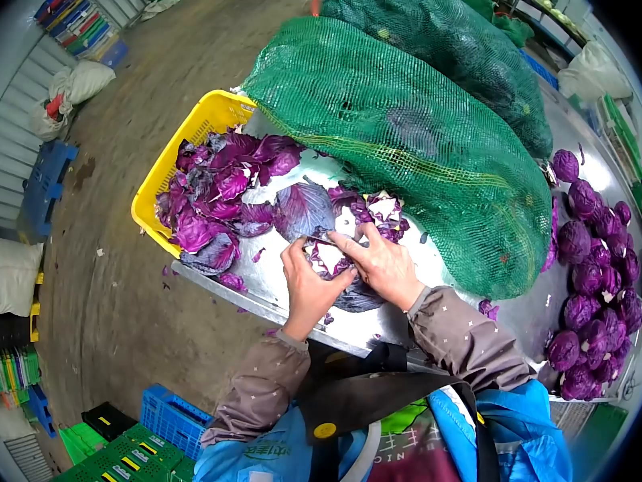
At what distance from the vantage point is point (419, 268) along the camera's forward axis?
18.06 inches

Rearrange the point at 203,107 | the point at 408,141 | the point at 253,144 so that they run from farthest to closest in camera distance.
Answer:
1. the point at 203,107
2. the point at 253,144
3. the point at 408,141

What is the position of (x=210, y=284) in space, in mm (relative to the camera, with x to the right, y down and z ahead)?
(-210, 83, 431)

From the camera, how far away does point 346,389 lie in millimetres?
278

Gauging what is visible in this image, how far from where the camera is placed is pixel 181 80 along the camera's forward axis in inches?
54.58

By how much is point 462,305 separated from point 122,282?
5.891 feet

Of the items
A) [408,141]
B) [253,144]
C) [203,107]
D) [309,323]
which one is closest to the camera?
[309,323]

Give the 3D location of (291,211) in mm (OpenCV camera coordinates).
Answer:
(-56, -57, 470)

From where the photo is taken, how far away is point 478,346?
9.75 inches

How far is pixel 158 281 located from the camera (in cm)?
125.5

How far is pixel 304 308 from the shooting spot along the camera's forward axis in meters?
0.328

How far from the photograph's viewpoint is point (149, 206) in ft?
2.577

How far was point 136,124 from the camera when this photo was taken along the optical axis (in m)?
1.339

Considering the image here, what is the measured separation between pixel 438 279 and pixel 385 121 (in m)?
0.317

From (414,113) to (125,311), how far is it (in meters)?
1.805

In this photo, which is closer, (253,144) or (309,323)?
(309,323)

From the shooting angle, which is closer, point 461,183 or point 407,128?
point 461,183

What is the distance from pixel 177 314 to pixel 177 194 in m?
0.780

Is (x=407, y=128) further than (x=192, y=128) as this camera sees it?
No

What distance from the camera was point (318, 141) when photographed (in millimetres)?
398

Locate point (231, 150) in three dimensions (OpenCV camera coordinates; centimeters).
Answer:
(-19.8, -20.5, 50.2)

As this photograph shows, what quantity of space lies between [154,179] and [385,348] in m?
0.916

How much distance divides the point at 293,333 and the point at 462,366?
24.0 centimetres
